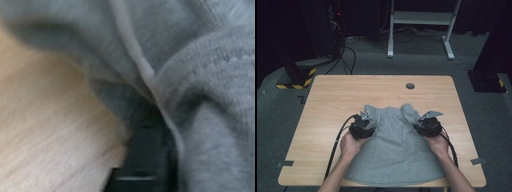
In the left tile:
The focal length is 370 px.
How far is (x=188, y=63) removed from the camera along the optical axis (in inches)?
3.58

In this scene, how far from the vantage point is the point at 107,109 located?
0.133 metres

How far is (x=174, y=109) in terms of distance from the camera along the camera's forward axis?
94mm

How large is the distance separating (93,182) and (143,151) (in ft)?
0.158

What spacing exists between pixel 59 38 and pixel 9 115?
0.043m

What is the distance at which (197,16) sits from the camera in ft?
0.328

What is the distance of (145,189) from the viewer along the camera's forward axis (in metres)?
0.072

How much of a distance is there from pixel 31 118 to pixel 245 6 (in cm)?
8.9

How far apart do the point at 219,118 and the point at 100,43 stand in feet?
0.129

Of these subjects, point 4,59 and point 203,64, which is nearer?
point 203,64

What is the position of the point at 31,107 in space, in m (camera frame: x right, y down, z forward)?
(-0.034, 0.005, 0.143)

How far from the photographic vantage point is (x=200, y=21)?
0.327ft

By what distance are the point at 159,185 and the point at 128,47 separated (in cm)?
4.2

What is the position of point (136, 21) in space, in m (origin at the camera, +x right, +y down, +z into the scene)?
(0.003, -0.020, 0.103)

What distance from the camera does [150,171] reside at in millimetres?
75

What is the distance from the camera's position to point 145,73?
3.90 inches

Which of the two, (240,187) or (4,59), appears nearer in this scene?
(240,187)

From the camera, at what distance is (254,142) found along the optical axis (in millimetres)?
82

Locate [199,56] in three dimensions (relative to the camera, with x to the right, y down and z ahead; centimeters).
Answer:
(1.8, -1.0, 9.1)
